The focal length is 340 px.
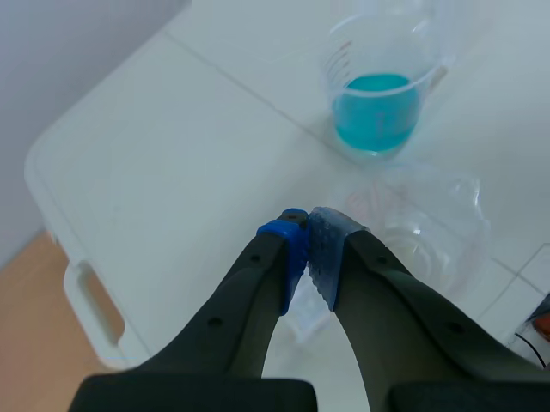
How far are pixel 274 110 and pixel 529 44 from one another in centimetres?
25.5

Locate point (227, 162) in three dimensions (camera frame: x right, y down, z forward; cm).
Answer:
(-5.4, -5.3, 36.3)

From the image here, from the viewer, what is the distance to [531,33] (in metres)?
0.325

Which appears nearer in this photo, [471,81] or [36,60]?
[471,81]

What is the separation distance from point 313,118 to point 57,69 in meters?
0.463

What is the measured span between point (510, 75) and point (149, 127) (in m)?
0.392

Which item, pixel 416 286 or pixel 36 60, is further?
pixel 36 60

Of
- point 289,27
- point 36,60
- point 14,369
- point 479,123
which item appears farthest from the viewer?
point 14,369

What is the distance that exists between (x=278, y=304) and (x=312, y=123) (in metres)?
0.280

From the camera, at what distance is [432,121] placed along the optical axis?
0.316m

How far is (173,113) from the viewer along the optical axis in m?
0.415

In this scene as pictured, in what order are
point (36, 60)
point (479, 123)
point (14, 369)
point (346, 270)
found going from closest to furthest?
point (346, 270) → point (479, 123) → point (36, 60) → point (14, 369)

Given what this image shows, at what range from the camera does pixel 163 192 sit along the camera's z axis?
1.215ft

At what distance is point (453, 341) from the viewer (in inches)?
2.44

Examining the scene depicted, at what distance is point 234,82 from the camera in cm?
40.7

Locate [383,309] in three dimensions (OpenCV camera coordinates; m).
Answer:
(0.025, 0.023, 0.081)

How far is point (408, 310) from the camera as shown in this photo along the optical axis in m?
0.071

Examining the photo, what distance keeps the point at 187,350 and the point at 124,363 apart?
0.298m

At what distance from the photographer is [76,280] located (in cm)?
36.1

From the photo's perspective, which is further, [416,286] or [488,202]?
[488,202]

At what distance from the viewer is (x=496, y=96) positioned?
1.013 feet

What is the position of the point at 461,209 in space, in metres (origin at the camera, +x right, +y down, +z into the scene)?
(0.152, -0.003, 0.278)

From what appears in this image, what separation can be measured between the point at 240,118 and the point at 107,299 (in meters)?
0.239
